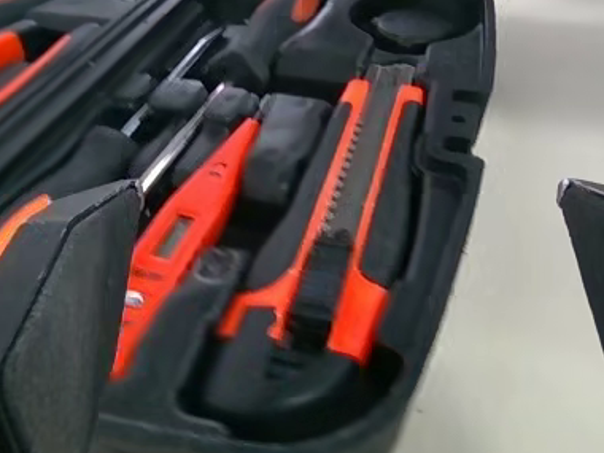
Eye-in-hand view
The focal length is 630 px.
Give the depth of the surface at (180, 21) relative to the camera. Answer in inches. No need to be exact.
10 in
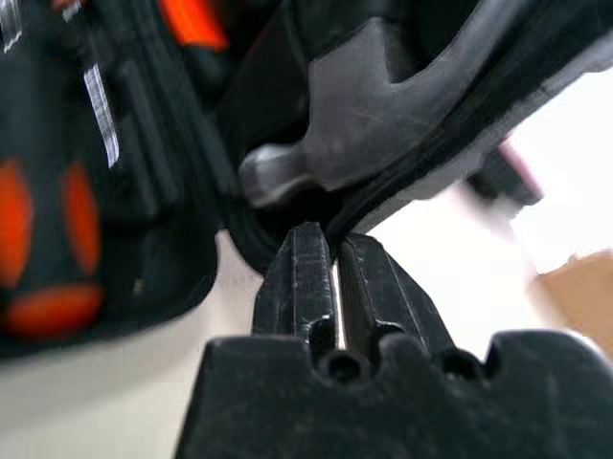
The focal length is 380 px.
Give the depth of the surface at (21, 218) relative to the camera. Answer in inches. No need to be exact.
4 in
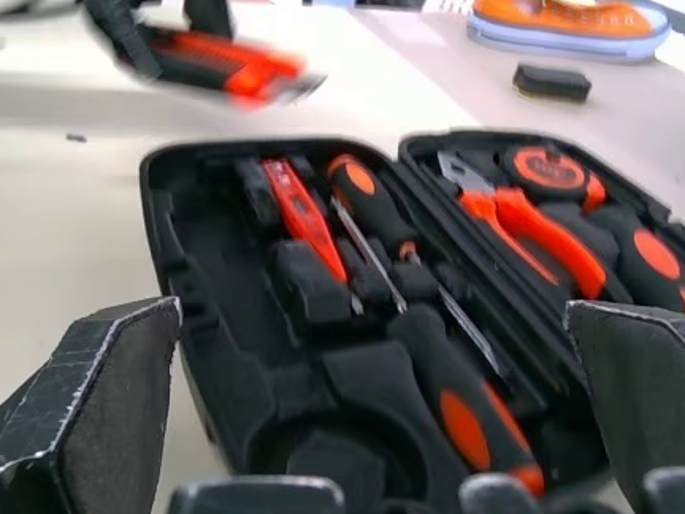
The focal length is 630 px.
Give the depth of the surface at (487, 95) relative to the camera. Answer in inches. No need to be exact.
23 in
